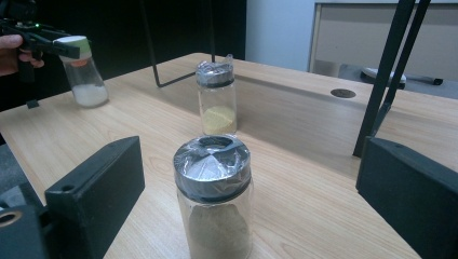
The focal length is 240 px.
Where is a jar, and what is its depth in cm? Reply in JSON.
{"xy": [214, 181], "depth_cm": 15.3}
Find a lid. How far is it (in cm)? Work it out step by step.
Location: (212, 159)
Opposite edges: (175, 168), (250, 168)
Size in pixels = 250 - 175 = 75 px
True size ~ 5.2 cm
Depth = focal length * true size / size in pixels = 240 * 5.2 / 75 = 16.6 cm
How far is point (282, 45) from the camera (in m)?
1.906
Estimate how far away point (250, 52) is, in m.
2.165
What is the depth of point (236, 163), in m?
0.163
